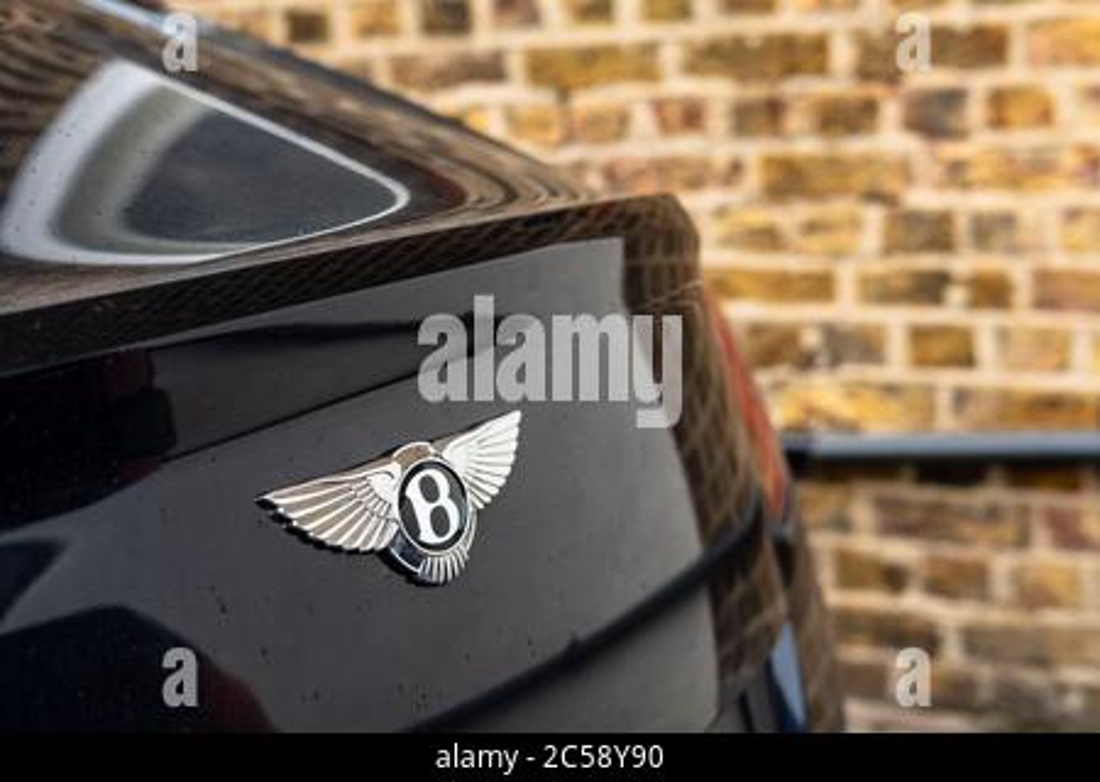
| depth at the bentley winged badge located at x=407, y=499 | 1.44 metres |
